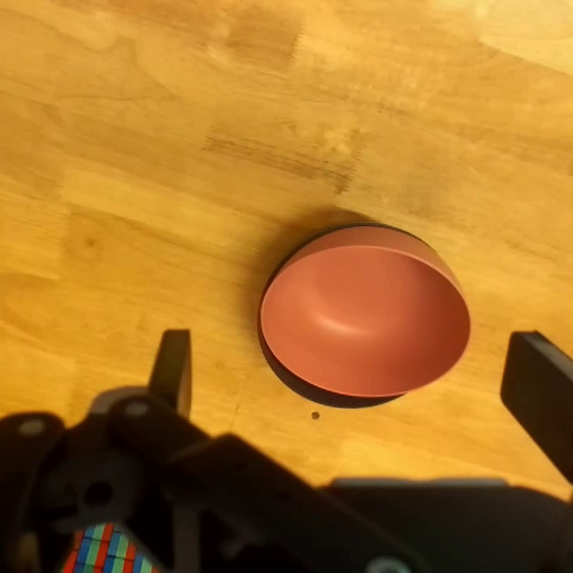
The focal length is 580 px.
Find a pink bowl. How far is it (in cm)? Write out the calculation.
Position in the image: (364, 311)
Edges: (270, 351), (453, 277)
Apparent span = √((453 − 270)² + (351 − 277)²) = 197 px
Real span ≈ 17.3 cm
Depth = focal length × real span / apparent span = 580 × 17.3 / 197 = 50.9 cm
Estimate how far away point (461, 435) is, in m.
0.630
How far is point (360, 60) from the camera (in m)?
0.504
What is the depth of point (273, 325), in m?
0.534
